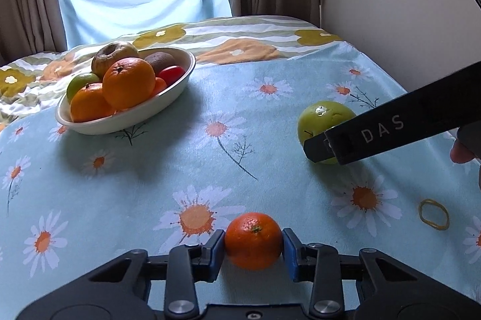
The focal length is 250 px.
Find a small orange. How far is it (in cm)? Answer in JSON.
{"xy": [253, 237], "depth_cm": 13.0}
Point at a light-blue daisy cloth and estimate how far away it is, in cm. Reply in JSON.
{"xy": [76, 200], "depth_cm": 18.9}
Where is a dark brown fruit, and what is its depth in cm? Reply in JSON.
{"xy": [159, 60], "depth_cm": 28.2}
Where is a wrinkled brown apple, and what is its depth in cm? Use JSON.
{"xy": [115, 51], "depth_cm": 26.7}
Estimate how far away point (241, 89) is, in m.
0.293
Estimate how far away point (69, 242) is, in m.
0.162
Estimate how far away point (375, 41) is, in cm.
84.6
